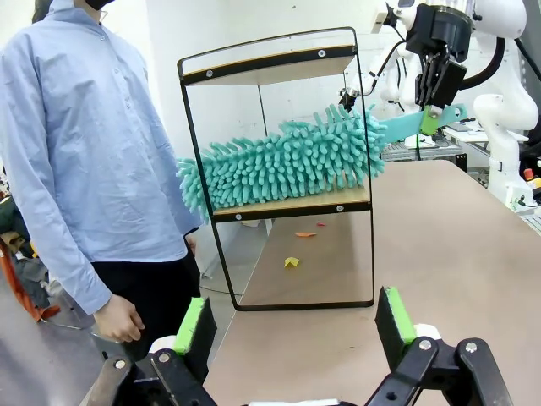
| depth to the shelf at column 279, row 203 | 38.3 centimeters. |
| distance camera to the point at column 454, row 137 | 186.6 centimeters. |
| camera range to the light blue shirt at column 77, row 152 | 46.6 centimeters. |
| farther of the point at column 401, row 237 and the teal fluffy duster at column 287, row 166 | The point at column 401, row 237. |
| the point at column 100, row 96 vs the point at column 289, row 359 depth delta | 13.5 centimeters. |
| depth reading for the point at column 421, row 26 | 29.8 centimeters. |
